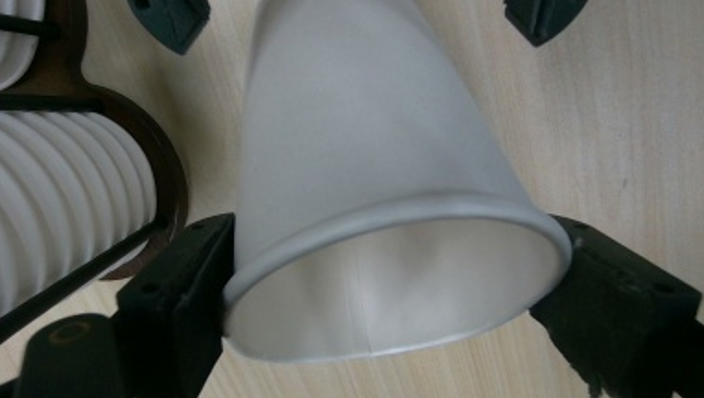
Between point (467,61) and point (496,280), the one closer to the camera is point (496,280).
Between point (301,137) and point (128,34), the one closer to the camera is point (301,137).
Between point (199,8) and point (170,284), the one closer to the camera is point (170,284).
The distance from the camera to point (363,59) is 7.1 centimetres.
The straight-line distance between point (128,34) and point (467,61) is 16.5 centimetres.
